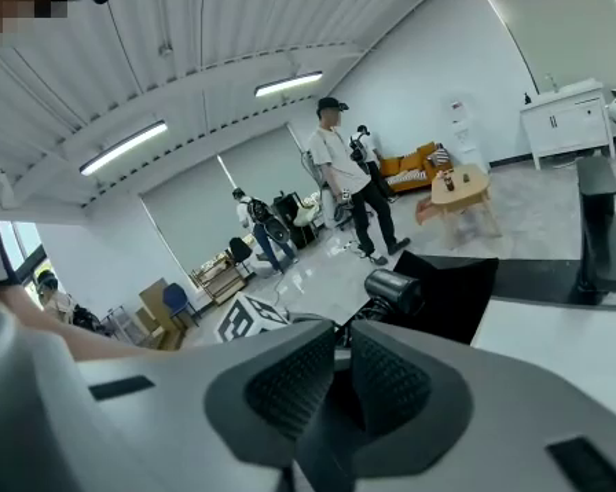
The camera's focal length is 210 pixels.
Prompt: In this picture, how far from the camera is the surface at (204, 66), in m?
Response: 1.86 m

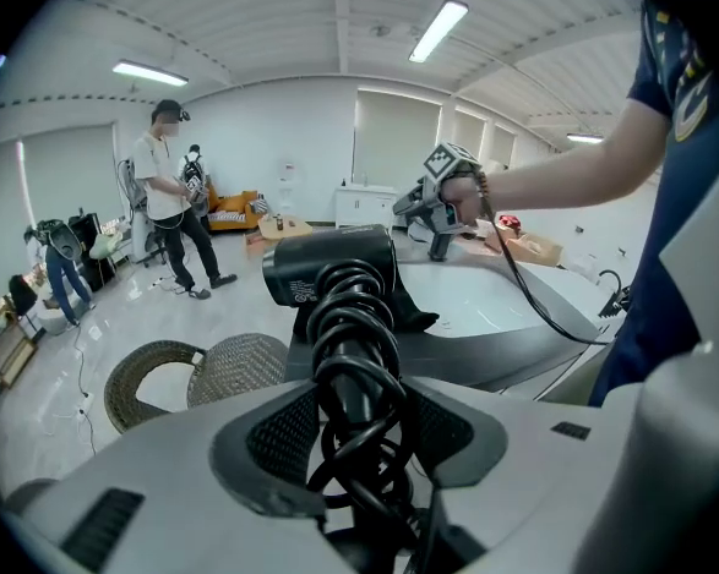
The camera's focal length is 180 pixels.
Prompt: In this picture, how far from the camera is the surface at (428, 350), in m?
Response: 0.27 m

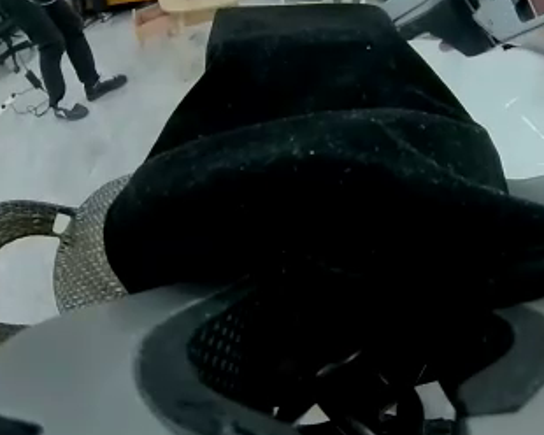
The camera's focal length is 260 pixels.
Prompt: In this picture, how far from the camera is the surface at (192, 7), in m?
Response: 1.21 m

